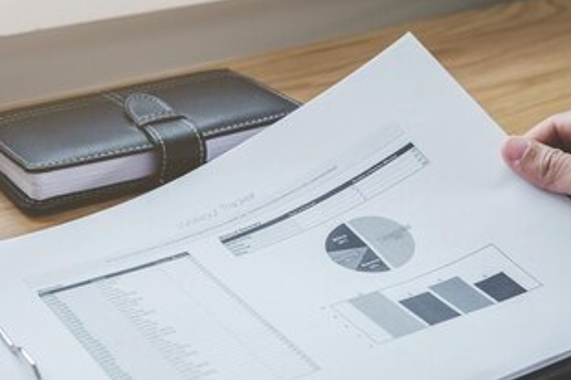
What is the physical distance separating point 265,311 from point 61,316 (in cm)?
13

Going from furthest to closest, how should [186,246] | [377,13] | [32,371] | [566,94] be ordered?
[377,13], [566,94], [186,246], [32,371]

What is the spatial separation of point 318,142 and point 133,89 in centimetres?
21

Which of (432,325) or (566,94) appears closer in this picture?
(432,325)

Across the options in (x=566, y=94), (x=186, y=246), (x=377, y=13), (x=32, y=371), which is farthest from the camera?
(x=377, y=13)

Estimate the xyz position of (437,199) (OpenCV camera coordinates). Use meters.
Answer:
(0.11, 0.01, 0.78)

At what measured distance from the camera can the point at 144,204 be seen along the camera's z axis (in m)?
0.78

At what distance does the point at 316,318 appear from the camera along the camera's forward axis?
66cm

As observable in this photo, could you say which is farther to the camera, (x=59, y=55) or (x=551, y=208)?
(x=59, y=55)

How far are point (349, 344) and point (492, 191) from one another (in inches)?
8.2

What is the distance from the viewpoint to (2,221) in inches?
31.3

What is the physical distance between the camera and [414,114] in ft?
2.73

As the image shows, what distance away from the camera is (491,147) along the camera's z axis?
32.2 inches

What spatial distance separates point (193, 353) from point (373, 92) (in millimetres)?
312

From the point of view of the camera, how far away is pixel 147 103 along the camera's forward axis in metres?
0.90

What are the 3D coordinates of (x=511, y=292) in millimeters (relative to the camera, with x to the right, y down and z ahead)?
(146, 67, 690)

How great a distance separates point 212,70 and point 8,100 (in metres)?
0.22

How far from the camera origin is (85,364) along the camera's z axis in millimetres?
611

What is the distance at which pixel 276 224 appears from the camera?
755 mm

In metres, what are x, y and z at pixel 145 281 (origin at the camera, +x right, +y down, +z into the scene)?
(-0.09, 0.06, 0.69)

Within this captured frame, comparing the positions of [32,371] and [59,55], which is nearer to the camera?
[32,371]

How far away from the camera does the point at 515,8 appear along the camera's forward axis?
1323 millimetres

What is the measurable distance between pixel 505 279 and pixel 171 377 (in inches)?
9.3
